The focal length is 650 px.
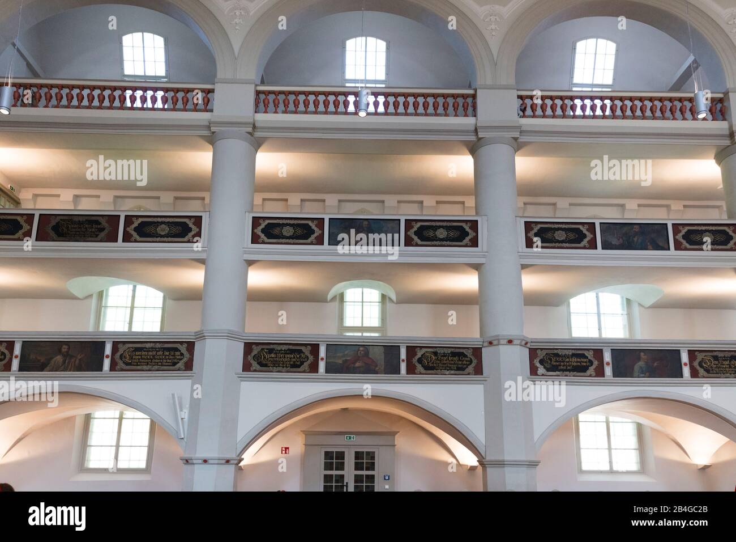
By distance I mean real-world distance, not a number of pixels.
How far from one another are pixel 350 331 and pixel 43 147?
8045mm

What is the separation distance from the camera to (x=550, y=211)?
16578 millimetres

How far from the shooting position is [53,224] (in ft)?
43.1

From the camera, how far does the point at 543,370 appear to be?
12352mm

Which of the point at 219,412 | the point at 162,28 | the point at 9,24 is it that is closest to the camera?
the point at 219,412

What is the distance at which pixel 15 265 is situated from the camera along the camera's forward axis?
43.9 feet

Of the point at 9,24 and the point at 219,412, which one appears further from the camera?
the point at 9,24

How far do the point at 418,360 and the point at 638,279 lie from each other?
5283mm

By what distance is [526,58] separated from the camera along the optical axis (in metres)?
17.2

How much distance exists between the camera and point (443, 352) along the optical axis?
40.8 ft

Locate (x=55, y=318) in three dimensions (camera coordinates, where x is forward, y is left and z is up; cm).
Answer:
(1570, 754, -114)

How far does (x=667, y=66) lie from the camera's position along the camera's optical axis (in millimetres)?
16953

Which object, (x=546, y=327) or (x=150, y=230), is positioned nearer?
(x=150, y=230)

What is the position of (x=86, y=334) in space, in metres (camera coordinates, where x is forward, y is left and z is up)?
(12.33, 5.34, -1.21)

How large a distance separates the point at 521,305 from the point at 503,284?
0.53m

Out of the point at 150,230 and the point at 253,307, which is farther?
the point at 253,307

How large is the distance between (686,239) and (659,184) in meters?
2.95

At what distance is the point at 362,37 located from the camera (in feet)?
55.6

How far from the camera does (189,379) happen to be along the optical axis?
12047 mm

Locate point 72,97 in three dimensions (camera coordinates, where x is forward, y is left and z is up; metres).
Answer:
(13.88, 6.31, 3.69)

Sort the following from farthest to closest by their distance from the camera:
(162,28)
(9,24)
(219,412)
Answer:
(162,28), (9,24), (219,412)

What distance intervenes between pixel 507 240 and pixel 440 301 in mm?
3306

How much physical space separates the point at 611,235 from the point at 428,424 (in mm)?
5827
